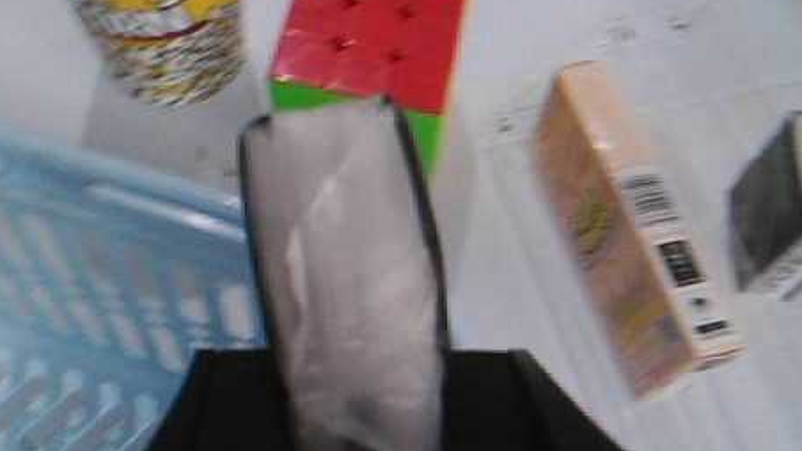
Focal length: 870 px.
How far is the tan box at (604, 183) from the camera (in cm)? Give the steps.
Real size ≈ 15.3 cm
Edge pixels: (555, 77), (689, 369)
Apparent size = √((689 − 555)² + (369 − 77)²) = 321 px
Distance from the camera = focal length × real size / apparent size = 870 × 15.3 / 321 = 41.5 cm
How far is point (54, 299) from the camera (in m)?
0.385
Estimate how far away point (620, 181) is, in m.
0.407
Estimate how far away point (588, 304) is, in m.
0.468
